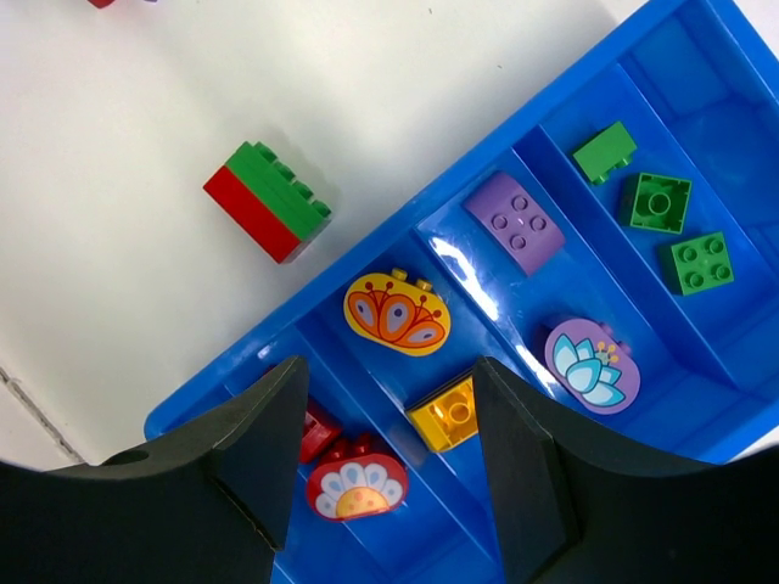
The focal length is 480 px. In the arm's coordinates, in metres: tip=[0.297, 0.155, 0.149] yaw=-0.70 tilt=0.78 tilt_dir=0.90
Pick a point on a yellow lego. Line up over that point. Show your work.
Yellow lego: at (444, 420)
Going straight down, the gripper lands at: (398, 319)
Gap right in the picture ≈ 0.028 m
Gap up in the picture ≈ -0.064 m
Picture right, in the arm's axes = (cos(yaw), sin(yaw)) = (cos(-0.70), sin(-0.70)) = (0.765, -0.644)
Picture up, in the arm's axes = (-sin(yaw), cos(yaw)) = (0.644, 0.765)
Move = gap right * picture right + gap up * picture up = 0.028 * (0.765, -0.644) + (-0.064) * (0.644, 0.765) = (-0.020, -0.067) m
Goal = tip + move = (0.297, 0.155) + (-0.020, -0.067) = (0.277, 0.088) m
Length of the move = sqrt((-0.020)^2 + (-0.067)^2) = 0.070 m
Lined up before moving (within 0.02 m)? 0.070 >= 0.02, so no
